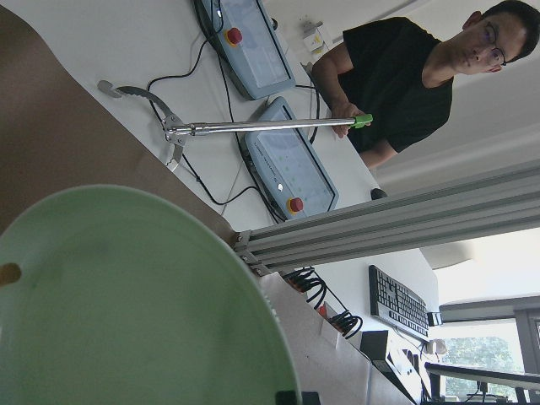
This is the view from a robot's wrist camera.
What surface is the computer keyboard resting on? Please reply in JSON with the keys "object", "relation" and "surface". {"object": "keyboard", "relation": "on", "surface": "white table"}
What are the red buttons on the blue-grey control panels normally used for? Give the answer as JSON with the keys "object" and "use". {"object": "red button", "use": "stopping a machine in an emergency"}
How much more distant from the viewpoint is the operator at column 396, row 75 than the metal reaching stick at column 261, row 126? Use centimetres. About 59.0 centimeters further away.
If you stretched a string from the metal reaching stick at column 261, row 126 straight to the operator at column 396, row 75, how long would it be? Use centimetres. It comes to 80.0 centimeters.
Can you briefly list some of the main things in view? A man, a metal stick, two control panels, cables, a keyboard, a round green object, a metal beam and a window.
